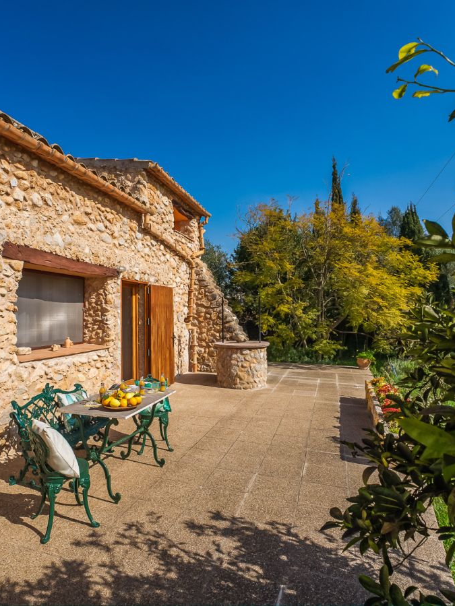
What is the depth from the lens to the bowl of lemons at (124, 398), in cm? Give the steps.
Edge pixels: (99, 396), (144, 393)
Actual size parallel to the image plane ≈ 42.8 cm
Apparent size = √((144 - 99)² + (396 - 393)²) = 45 px
Focal length ≈ 390 px
Depth = focal length · actual size / apparent size = 390 · 42.8 / 45 = 370.9 cm
